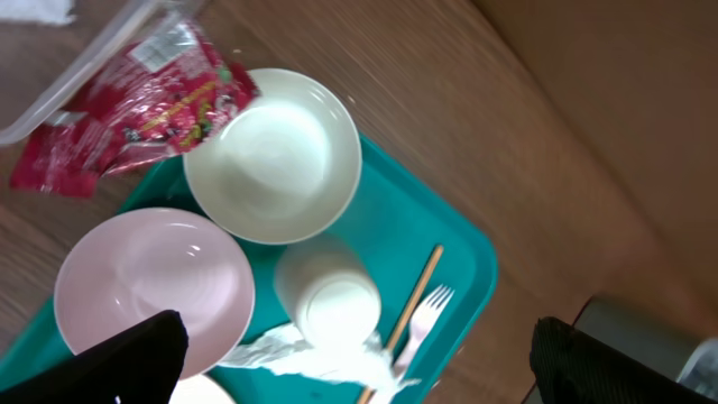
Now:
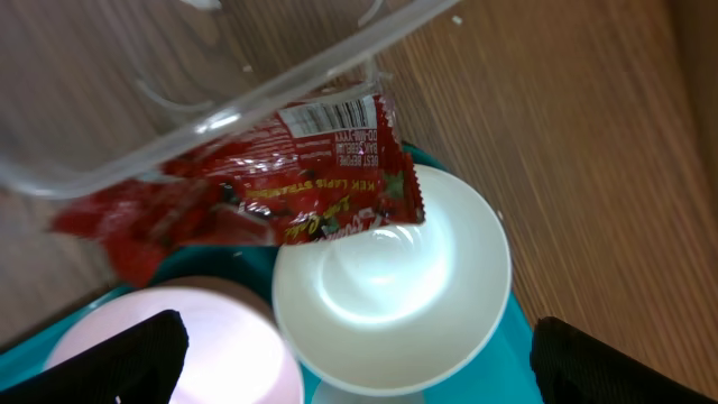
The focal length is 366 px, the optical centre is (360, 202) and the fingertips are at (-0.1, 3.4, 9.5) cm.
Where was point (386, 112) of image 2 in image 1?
[197, 29]
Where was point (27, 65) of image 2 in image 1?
out of view
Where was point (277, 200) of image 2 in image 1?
[164, 124]
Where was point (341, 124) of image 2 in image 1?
[176, 50]
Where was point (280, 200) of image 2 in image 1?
[166, 123]
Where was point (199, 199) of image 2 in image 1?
[110, 142]
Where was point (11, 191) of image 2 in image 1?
out of view
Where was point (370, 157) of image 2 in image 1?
[203, 64]
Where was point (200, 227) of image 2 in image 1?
[118, 157]
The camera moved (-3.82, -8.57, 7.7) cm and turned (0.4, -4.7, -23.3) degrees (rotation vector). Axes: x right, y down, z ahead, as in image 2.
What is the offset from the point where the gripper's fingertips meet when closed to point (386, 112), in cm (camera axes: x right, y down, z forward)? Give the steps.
Same point in image 1: (197, 29)
Lens distortion: small
With the camera's turn undone = (197, 29) rotated by (-0.4, 4.7, 23.3) degrees = (309, -7)
Shift in y = -7 - 112 = -119 px
Pixels from centre = -7 - 202 = -209 px
Depth = (focal length * move down - pixels from centre * move ahead) / shift = (366 * (-8.57) - (-209) * 7.7) / (-119) = (-3136.62 - (-1609.3)) / (-119) = -1527.32 / (-119) = 12.8 cm
Right of the camera = (x - centre x) * depth / focal length = (386 - 360) * 12.8 / 366 = 0.9 cm
Down from the camera = (y - centre y) * depth / focal length = (112 - 202) * 12.8 / 366 = -3.1 cm
From the fingertips = (right, down, depth) - fingertips = (0.9, -3.1, 12.8) - (-0.1, 3.4, 9.5) = (1.0, -6.5, 3.3) cm
Between the fingers? no
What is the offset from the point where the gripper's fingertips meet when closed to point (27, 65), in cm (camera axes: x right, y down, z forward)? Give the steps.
Same point in image 1: out of view, so can't triangulate
Depth: about 18.3 cm
Right of the camera: about -16.9 cm
Down from the camera: about -7.0 cm
From the fingertips = (right, down, depth) - fingertips = (-16.9, -7.0, 18.3) - (-0.1, 3.4, 9.5) = (-16.8, -10.4, 8.8) cm
Between the fingers? no
